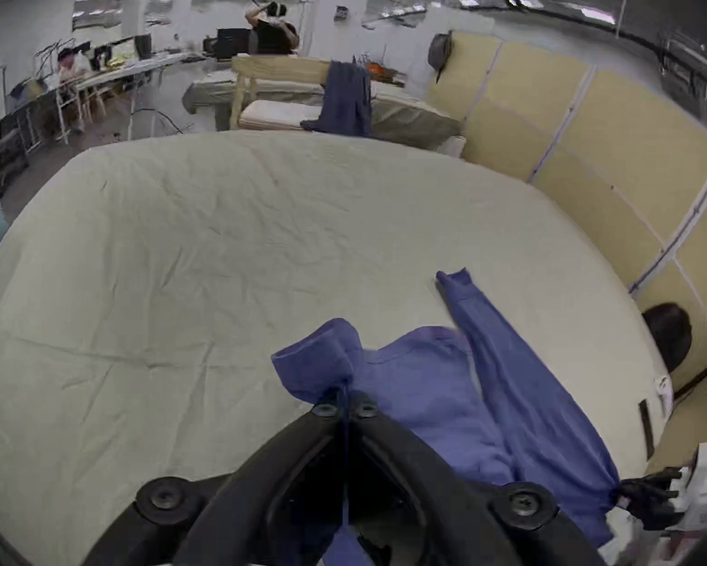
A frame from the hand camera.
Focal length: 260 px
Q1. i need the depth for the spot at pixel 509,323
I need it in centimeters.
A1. 39

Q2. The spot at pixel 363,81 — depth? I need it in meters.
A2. 0.77

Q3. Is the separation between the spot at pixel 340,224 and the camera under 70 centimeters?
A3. yes

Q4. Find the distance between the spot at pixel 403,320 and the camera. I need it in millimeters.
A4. 344

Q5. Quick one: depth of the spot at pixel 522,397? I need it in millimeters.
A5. 269

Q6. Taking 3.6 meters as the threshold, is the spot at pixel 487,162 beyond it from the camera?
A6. no

